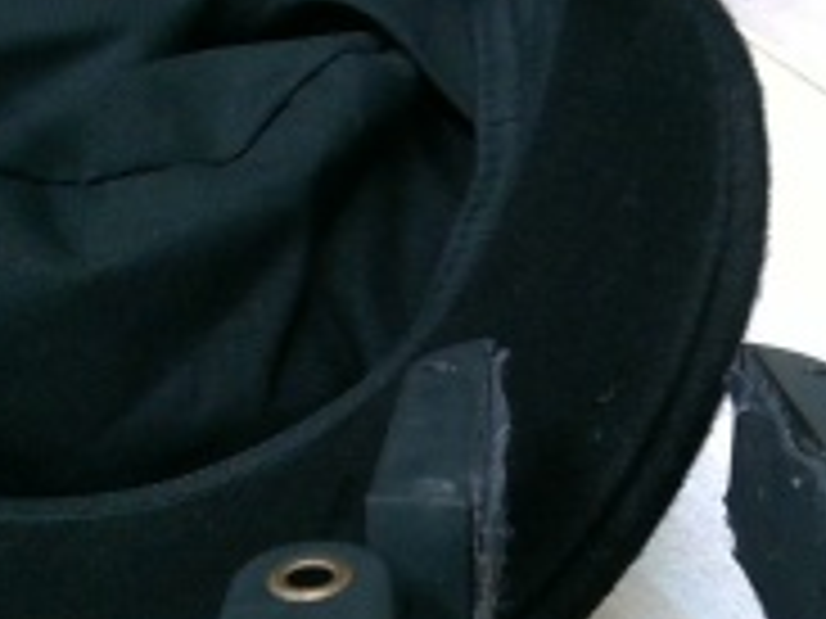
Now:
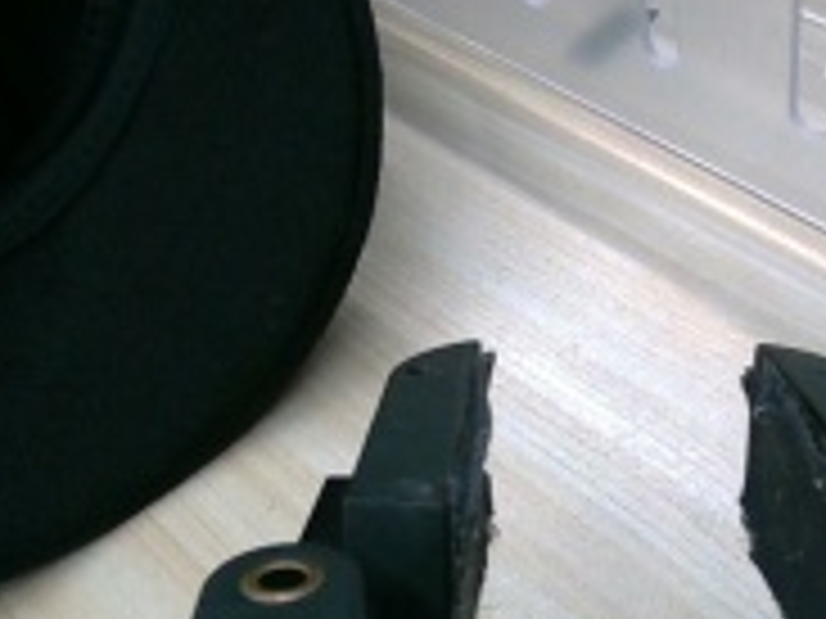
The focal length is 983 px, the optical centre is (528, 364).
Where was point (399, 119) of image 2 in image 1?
hidden
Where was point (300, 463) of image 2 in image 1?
hidden
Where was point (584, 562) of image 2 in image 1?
out of view
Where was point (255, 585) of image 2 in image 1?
on the gripper
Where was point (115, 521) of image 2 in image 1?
hidden
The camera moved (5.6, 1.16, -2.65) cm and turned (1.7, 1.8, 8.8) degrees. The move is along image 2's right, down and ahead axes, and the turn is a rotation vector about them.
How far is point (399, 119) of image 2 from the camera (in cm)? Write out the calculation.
Same point in image 1: hidden, so can't triangulate
Estimated depth ~ 25.7 cm
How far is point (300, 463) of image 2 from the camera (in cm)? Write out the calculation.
Same point in image 1: hidden, so can't triangulate
Estimated depth ~ 20.1 cm
